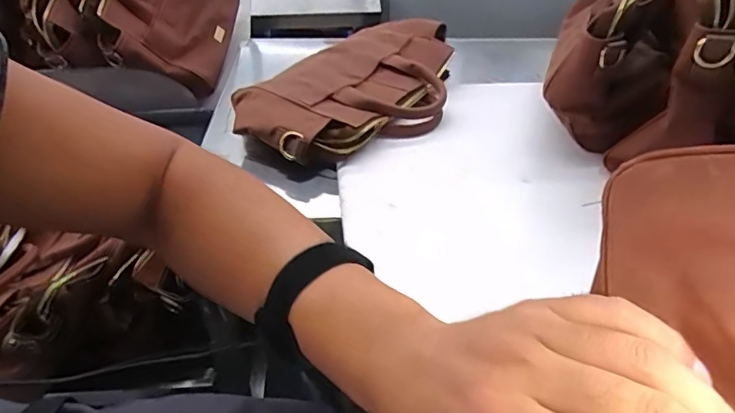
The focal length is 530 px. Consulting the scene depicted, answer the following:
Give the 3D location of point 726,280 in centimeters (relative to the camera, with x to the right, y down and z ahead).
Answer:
(13.8, 2.9, 20.2)

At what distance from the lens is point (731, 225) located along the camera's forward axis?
199 millimetres

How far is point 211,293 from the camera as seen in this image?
0.349 m

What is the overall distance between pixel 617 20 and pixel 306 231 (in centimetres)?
36.9

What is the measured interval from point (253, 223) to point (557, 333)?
20.0 centimetres

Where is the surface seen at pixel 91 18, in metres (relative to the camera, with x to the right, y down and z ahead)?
(-0.419, -0.286, 0.803)

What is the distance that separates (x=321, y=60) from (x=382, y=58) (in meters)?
0.080

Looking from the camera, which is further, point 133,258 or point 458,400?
point 133,258

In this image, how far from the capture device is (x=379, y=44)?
0.719 metres

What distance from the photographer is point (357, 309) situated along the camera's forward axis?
274mm

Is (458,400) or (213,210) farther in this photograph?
(213,210)

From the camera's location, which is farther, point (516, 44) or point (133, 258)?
point (516, 44)

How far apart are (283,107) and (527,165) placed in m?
0.277

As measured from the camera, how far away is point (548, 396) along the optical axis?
179mm

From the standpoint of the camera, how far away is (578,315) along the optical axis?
0.665ft

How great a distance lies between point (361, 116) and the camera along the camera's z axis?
0.599m

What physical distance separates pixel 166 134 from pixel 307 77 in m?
0.302

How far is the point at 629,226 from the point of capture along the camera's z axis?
0.718ft

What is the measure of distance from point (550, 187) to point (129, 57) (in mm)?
641

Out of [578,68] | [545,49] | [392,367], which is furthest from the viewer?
[545,49]

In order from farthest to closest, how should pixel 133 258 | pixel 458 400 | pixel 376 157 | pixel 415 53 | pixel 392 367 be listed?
pixel 415 53 > pixel 133 258 > pixel 376 157 > pixel 392 367 > pixel 458 400

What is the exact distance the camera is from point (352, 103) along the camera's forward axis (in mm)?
616

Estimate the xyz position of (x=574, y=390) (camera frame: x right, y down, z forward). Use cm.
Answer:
(7.0, 6.2, 17.7)
